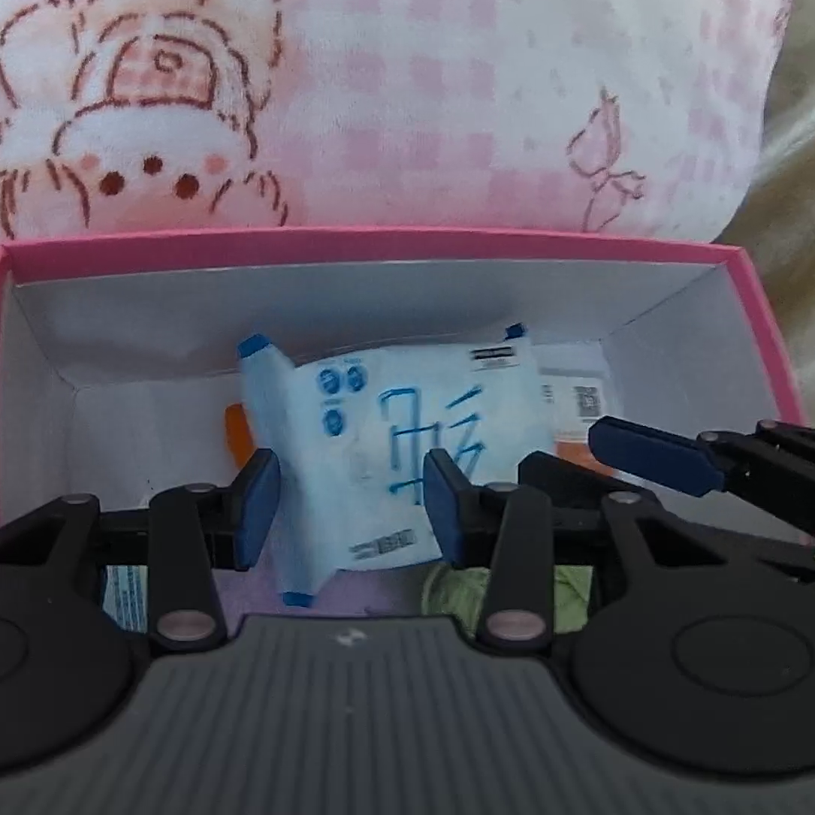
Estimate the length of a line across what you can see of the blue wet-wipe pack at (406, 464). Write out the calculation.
Actual span ≈ 6.5 cm
Opposite edges: (385, 347), (425, 561)
Span in the image = sqrt((425 - 385)^2 + (561 - 347)^2) = 218 px
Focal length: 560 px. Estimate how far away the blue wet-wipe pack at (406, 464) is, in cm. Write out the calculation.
Distance = focal length * actual span / span in the image = 560 * 6.5 / 218 = 16.7 cm
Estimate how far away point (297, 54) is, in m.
0.168
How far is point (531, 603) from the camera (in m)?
0.064
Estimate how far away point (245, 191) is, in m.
0.181
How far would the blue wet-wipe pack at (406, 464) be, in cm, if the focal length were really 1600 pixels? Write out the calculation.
Distance = focal length * actual span / span in the image = 1600 * 6.5 / 218 = 47.7 cm
